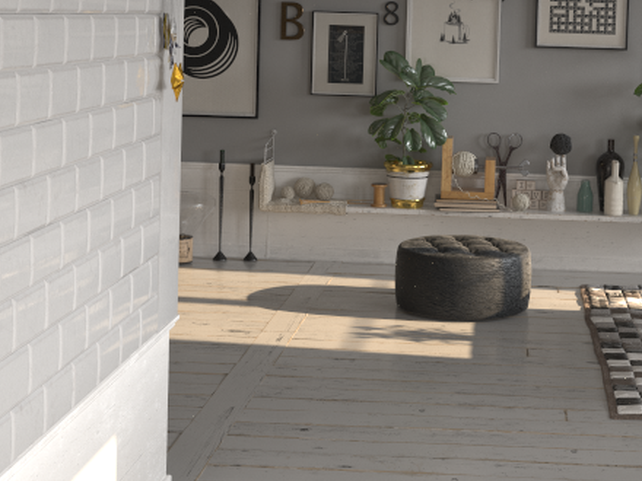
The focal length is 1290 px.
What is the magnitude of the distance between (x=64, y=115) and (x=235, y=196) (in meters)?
5.23

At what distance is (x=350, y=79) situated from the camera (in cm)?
807

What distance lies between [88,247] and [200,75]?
16.4 ft

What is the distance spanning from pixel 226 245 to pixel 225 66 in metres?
1.14

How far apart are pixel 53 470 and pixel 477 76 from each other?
519 centimetres

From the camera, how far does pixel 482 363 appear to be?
19.5ft

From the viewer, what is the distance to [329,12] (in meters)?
8.01

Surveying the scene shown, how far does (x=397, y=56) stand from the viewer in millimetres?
7636

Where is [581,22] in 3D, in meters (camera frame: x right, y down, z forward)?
(1.60, -1.34, 7.80)

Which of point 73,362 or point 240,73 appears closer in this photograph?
point 73,362

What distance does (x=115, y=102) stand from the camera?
3467mm

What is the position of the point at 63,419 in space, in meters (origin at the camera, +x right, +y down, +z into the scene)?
(-0.60, 0.41, 3.24)

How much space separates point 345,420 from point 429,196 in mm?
3210

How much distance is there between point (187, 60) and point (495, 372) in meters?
3.36

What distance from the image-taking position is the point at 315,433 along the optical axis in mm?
4992

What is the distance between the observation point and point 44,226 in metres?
3.02

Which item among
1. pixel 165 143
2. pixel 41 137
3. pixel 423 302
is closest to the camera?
pixel 41 137

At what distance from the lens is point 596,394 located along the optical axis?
5482 mm

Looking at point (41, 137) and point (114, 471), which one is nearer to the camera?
point (41, 137)

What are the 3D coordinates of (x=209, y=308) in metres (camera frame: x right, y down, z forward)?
(-0.58, 0.35, 6.99)

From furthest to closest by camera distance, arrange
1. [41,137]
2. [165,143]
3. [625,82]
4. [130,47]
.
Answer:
[625,82] > [165,143] > [130,47] > [41,137]

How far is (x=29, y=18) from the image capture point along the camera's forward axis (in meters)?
2.82
